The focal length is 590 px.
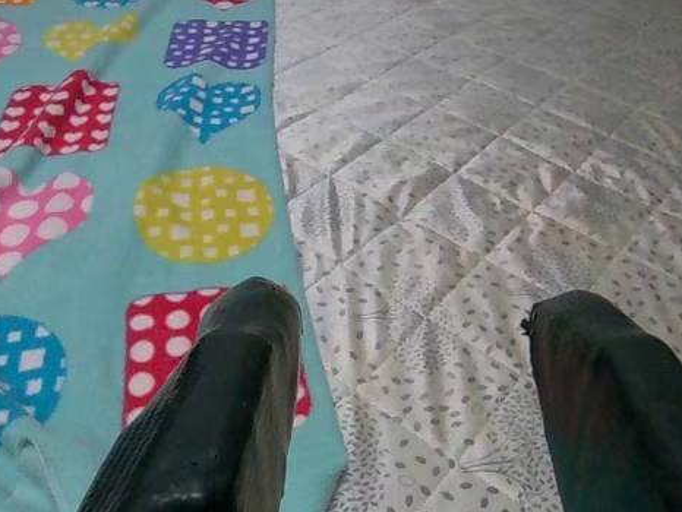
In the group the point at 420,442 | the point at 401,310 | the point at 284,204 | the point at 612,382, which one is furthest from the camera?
the point at 284,204

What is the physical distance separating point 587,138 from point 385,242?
334 millimetres

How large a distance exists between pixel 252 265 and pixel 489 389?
23.9 cm

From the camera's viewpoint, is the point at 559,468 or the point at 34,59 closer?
the point at 559,468

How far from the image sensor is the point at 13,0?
0.879 meters

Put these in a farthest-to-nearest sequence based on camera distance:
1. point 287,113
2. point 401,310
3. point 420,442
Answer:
point 287,113
point 401,310
point 420,442

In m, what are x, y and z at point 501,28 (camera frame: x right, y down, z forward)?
(0.255, -0.360, 0.944)

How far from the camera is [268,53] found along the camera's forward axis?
0.832m

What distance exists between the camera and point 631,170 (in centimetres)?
69.6

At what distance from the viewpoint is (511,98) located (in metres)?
0.794

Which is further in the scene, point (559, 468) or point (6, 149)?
point (6, 149)

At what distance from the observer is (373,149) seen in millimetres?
699

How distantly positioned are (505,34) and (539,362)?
3.078ft

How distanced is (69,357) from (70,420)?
5.7cm

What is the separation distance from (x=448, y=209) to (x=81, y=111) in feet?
1.427

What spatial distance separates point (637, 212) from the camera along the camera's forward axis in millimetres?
641

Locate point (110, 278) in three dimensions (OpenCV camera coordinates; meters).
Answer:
(-0.201, 0.020, 0.528)

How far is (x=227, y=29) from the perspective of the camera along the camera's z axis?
2.862 feet

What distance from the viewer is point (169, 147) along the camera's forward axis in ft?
2.187

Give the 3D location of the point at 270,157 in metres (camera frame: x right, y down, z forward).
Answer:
(-0.077, -0.109, 0.667)

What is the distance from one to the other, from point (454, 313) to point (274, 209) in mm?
211

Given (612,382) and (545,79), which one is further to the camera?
(545,79)

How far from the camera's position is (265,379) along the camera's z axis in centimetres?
7.0
